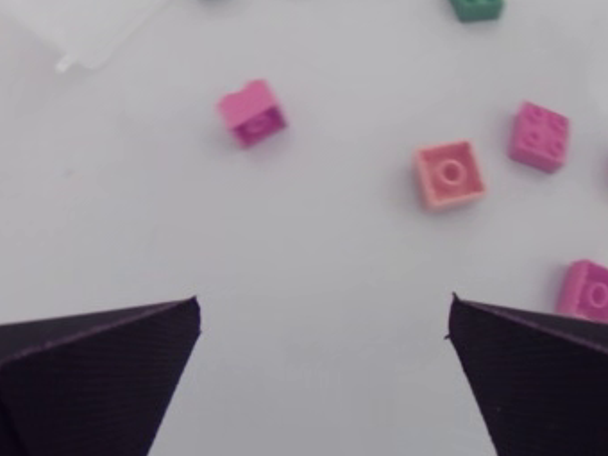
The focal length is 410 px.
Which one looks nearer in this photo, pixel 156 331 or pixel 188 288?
pixel 156 331

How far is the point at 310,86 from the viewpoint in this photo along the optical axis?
24.3 cm

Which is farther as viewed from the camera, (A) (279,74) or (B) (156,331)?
(A) (279,74)

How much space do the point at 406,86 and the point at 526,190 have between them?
9.7 centimetres

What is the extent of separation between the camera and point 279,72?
0.816ft

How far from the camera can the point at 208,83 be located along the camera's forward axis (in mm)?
255

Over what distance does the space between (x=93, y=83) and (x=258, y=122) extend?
0.157 meters

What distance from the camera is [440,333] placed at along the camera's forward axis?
0.206 metres

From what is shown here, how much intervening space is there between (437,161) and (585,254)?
110 mm

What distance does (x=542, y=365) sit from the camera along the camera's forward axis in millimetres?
62

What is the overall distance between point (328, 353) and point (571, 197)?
0.171 m

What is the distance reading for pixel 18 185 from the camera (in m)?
0.269

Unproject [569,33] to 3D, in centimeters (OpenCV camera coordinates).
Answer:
(19.3, -14.0, 22.4)

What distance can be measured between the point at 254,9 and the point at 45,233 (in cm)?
22.5

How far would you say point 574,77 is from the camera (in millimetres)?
218

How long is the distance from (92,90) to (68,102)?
25mm

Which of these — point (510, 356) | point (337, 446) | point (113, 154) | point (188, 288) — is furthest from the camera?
point (113, 154)

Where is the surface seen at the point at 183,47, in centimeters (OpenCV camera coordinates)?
(-8.9, -13.0, 26.5)

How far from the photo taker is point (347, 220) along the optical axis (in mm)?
225

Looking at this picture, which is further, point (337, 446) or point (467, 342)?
point (337, 446)

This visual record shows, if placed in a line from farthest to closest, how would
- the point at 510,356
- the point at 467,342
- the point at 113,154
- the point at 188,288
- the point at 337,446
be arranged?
the point at 113,154, the point at 188,288, the point at 337,446, the point at 467,342, the point at 510,356

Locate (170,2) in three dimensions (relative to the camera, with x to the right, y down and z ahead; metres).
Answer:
(-0.109, -0.178, 0.277)

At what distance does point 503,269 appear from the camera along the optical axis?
8.14 inches
